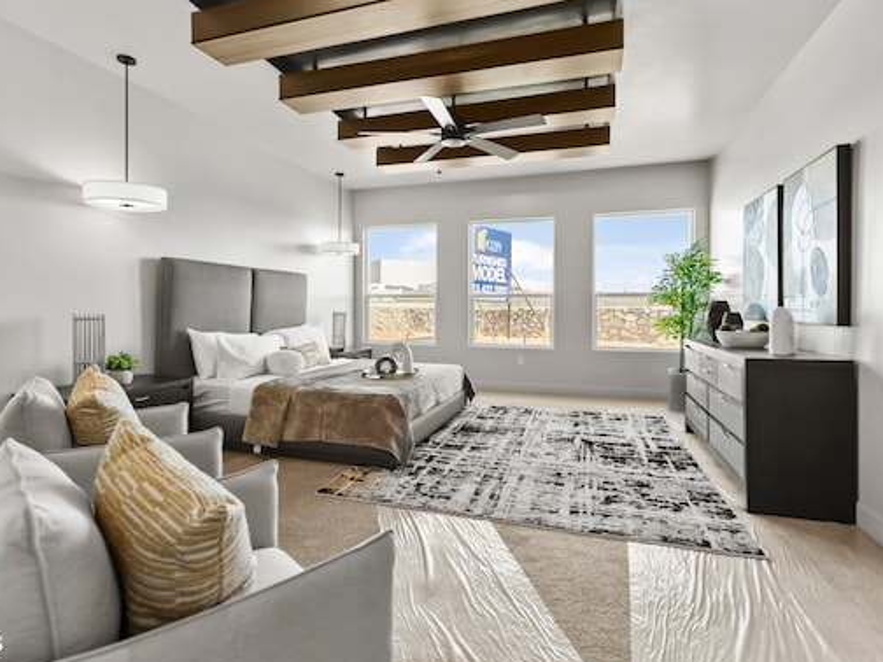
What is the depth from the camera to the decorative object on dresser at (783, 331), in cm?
300.4
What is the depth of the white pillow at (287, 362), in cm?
452.0
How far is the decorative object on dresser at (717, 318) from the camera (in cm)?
437.9
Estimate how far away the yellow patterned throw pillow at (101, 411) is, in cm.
190.7
